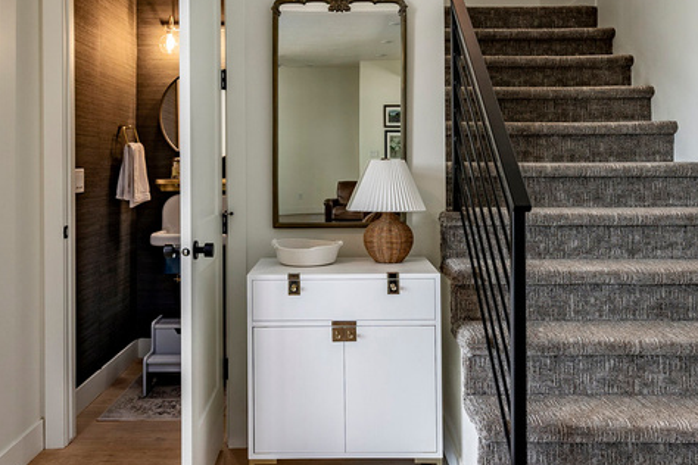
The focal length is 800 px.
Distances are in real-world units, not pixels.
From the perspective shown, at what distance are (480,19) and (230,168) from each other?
1832 mm

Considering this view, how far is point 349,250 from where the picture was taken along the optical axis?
3.32 m

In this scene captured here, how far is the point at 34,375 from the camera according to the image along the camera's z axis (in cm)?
323

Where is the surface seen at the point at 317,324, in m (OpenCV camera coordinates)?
(-0.11, 0.30, 2.76)

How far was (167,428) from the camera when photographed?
3.52 meters

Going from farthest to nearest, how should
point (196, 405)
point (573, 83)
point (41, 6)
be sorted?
1. point (573, 83)
2. point (41, 6)
3. point (196, 405)

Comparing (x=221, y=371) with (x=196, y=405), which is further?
(x=221, y=371)

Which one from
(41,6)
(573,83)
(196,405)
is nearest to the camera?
(196,405)

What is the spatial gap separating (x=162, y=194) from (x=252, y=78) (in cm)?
189

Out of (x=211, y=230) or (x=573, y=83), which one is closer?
(x=211, y=230)

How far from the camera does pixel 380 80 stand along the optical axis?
3198mm

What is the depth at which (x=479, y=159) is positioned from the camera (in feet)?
9.08

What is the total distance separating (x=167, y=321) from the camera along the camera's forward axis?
4.05 metres

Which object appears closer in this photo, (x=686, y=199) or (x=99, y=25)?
(x=686, y=199)

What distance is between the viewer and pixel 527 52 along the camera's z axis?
13.6 ft

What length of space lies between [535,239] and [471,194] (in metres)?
0.37

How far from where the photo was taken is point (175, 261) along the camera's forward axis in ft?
14.0

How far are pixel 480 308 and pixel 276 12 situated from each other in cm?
143

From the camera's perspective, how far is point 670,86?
137 inches

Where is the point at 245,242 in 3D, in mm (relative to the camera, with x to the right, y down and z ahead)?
(-423, 32, 3271)

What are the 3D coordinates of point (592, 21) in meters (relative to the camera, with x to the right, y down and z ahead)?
(1.35, -1.18, 4.39)

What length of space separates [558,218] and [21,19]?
7.15ft

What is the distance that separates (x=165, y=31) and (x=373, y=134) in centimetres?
207
